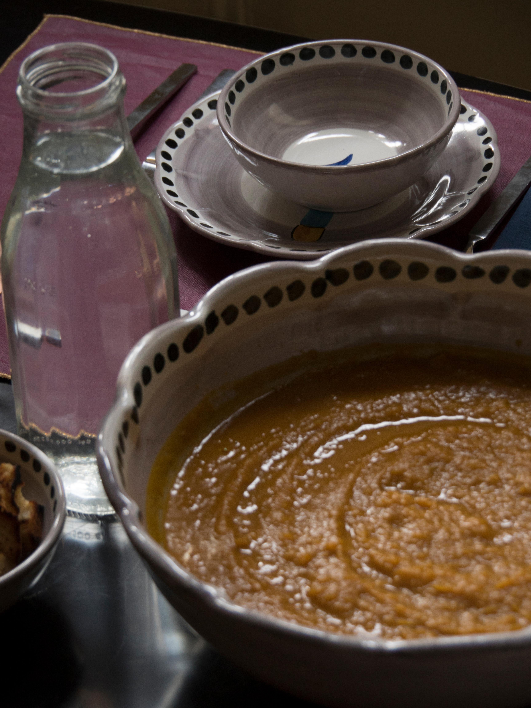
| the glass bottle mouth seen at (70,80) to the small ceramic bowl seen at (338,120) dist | 286 mm |
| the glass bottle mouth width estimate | 47 mm |
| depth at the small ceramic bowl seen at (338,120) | 794 mm |
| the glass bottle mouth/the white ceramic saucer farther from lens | The white ceramic saucer |
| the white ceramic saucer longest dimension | 198 mm |
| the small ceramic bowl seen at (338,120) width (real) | 152 mm |
